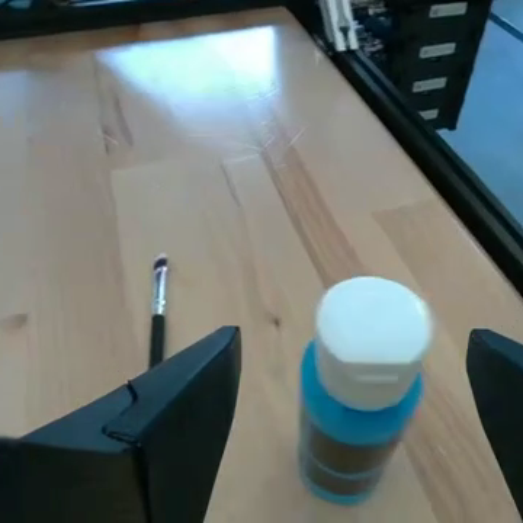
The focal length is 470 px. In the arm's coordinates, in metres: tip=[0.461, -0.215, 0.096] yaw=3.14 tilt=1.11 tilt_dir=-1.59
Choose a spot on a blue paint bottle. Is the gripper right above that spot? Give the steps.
Blue paint bottle: at (363, 387)
Going straight down, the gripper lands at: (352, 348)
Error right in the picture ≈ 0.003 m
Error up in the picture ≈ -0.008 m
Picture right, in the arm's axes = (cos(yaw), sin(yaw)) = (cos(3.14), sin(3.14)) = (-1.000, 0.002)
Picture up, in the arm's axes = (-sin(yaw), cos(yaw)) = (-0.002, -1.000)
Move = error right · picture right + error up · picture up = 0.003 · (-1.000, 0.002) + (-0.008) · (-0.002, -1.000) = (-0.003, 0.008) m
New position = tip + move = (0.461, -0.215) + (-0.003, 0.008) = (0.458, -0.207) m
Distance to move = √((-0.003)² + 0.008²) = 0.009 m
Lined up (within 0.02 m)? 0.009 < 0.02, so yes
